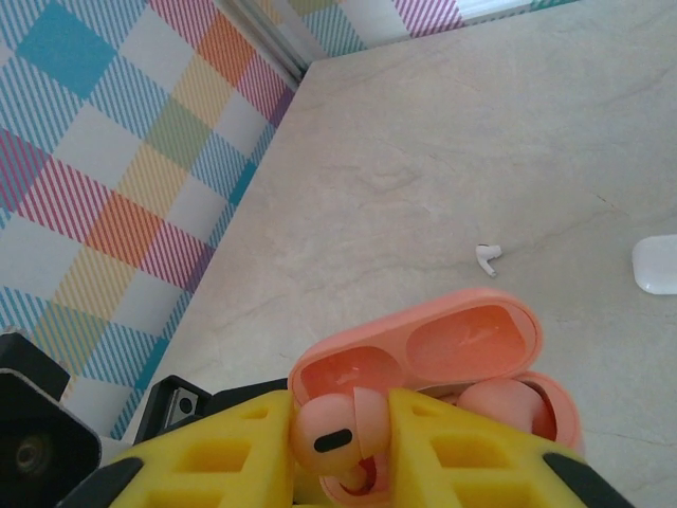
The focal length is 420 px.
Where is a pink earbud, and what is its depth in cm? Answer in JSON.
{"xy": [330, 430], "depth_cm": 8.1}
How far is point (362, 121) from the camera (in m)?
0.60
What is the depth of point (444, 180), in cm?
46.7
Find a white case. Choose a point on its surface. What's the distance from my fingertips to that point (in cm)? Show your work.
Where the fingertips would meet: pixel (340, 412), depth ≈ 9.3 cm
White case: pixel (657, 261), depth ≈ 30.0 cm
Ahead = object depth − fingertip depth = 30.0 − 9.3 = 20.7 cm
Right of the fingertips ≈ 23.5 cm
Down from the fingertips ≈ -3.0 cm
Total distance = √(ahead² + right² + down²) = √(20.7² + 23.5² + (-3.0)²) = 31.5 cm
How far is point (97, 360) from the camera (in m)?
0.62
